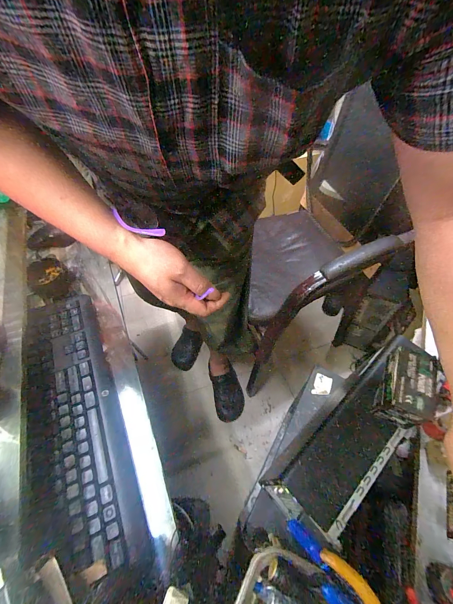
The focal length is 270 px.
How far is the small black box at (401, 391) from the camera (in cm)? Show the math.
Opposite edges: (405, 346), (405, 428)
Real size ≈ 10.9 cm
Apparent size = 428 - 346 = 82 px
Depth = focal length × real size / apparent size = 270 × 10.9 / 82 = 35.9 cm
